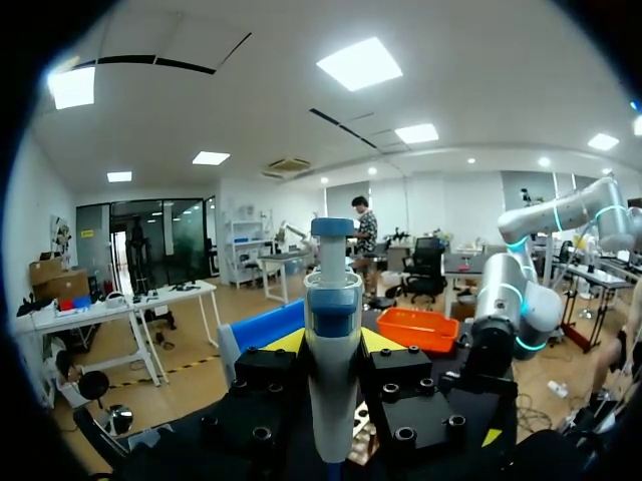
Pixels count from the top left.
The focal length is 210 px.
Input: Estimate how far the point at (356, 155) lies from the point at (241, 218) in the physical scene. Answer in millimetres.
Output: Straight line: 2963mm.
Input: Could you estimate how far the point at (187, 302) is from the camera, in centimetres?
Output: Estimated at 325.1cm.
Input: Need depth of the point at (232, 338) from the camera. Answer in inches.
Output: 12.3in from the camera.
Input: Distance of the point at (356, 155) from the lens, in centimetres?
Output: I'd say 396.2cm.
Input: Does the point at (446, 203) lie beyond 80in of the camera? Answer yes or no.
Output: yes
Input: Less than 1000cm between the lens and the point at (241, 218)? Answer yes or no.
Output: yes
